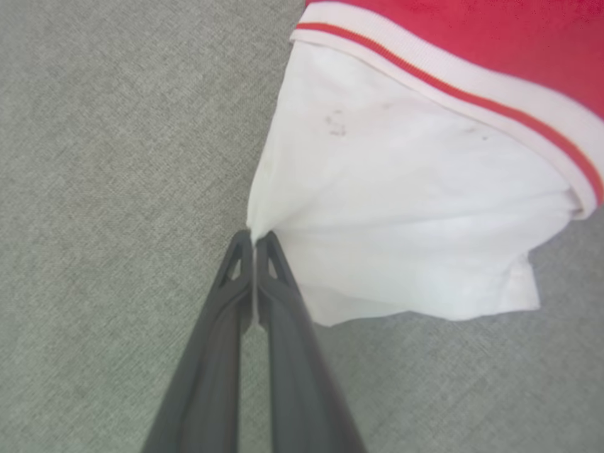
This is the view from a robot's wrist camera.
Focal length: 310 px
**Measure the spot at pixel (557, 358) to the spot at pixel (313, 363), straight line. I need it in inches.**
4.9in

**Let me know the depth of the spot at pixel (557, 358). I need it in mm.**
131mm

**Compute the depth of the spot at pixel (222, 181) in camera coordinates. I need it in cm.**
13.2cm

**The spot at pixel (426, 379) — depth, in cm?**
12.8cm

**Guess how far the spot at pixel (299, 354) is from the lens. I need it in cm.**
6.4cm

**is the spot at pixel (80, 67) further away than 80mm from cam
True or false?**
true

